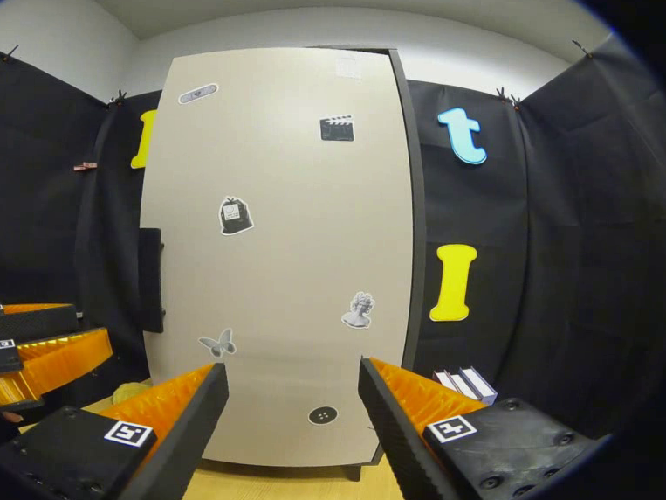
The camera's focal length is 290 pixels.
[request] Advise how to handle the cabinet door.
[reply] Pull it gently by its black handle.
[request] What's the z-distance of the point at (339, 83) from the camera?
[reply] About 312 millimeters
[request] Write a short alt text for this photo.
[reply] Robot gripper in front of a beige cabinet with stickers on its door.
[request] Please tell me whether the point at (322, 393) or the point at (160, 81) is farther from the camera.
[reply] The point at (160, 81)
[request] quick q: the cabinet door @ (278, 260) under 700 millimeters from the cam? Answer yes or no.
[reply] Yes
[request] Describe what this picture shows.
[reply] A gripper with orange and black fingers faces a beige cabinet door decorated with grey stickers, with black fabric, colourful letter shapes and a few books around it.
[request] Looking at this photo, what's the depth of the point at (345, 208)?
[reply] About 311 millimeters
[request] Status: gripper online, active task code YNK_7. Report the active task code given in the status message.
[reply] The active task code is YNK_7.
